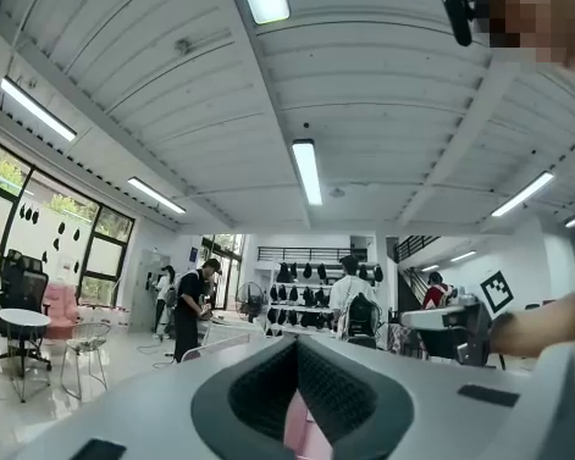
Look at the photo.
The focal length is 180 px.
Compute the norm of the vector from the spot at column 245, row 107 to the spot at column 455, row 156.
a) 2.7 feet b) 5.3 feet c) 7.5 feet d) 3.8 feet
c) 7.5 feet
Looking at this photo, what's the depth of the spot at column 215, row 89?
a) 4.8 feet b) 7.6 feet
a) 4.8 feet
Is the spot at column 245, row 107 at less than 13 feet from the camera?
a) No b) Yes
b) Yes
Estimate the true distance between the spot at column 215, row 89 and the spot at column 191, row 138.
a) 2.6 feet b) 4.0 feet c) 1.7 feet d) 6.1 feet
a) 2.6 feet
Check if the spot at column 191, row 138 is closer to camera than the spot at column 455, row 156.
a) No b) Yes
a) No
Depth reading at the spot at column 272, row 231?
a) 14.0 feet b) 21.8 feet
a) 14.0 feet
